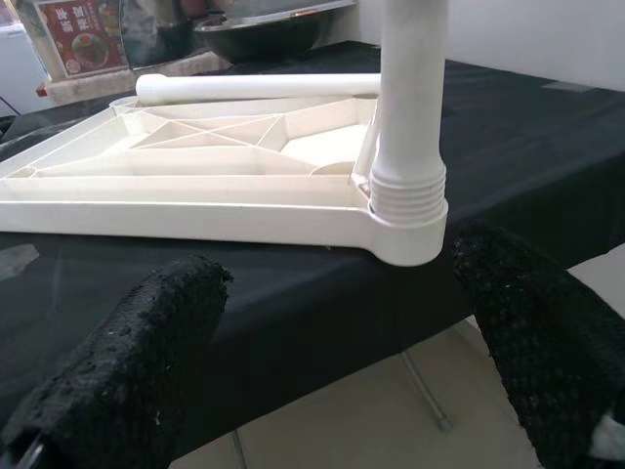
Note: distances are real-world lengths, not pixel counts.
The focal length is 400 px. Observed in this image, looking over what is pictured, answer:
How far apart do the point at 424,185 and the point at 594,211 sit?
0.23 meters

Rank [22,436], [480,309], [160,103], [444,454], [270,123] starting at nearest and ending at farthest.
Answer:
[22,436] → [480,309] → [270,123] → [160,103] → [444,454]

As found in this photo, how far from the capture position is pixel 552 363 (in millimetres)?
66

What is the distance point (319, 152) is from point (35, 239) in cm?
27.8

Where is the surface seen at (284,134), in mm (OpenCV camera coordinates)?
(-43, -116, 461)

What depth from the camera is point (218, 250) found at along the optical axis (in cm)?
30.2

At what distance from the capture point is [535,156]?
0.37 meters

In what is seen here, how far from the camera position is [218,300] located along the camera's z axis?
3.80 inches

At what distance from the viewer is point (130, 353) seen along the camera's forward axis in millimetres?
61

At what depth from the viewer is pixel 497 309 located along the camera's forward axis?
8.1 cm

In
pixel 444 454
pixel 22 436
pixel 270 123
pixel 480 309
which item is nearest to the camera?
pixel 22 436

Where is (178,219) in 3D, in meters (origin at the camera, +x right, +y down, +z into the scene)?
(-0.110, -0.012, 0.304)

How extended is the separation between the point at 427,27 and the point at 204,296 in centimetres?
16.6

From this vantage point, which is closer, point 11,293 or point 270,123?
point 11,293

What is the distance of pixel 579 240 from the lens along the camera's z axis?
372 mm

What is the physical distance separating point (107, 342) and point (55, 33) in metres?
1.25

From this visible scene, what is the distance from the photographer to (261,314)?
25.9 centimetres

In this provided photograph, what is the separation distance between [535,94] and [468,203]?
0.31 meters

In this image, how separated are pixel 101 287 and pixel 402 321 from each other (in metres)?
0.23

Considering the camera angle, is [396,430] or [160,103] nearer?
[160,103]

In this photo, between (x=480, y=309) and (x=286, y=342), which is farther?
(x=286, y=342)

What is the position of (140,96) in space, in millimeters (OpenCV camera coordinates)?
(-265, -202, 576)

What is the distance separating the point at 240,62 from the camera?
92.7 cm
